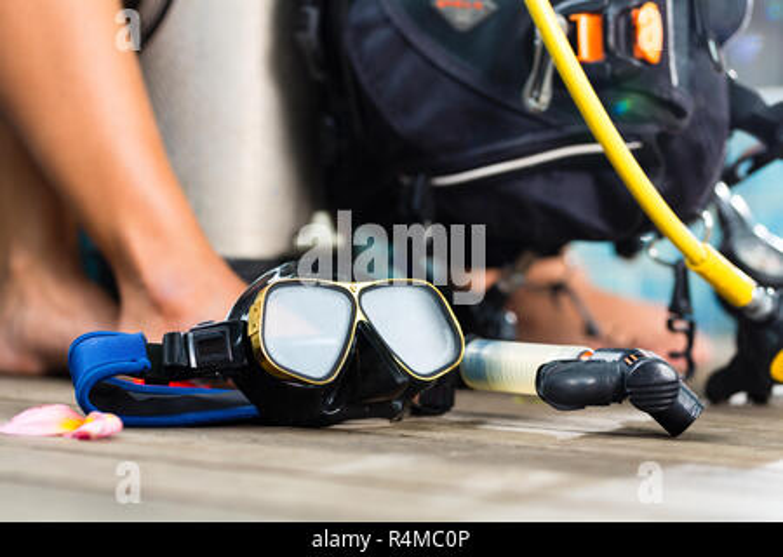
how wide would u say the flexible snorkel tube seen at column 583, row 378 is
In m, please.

~0.05 m

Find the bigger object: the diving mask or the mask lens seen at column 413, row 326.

The diving mask

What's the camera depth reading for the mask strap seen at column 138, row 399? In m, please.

~1.33 m

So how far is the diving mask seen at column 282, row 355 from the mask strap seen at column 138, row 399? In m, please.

~0.13 m

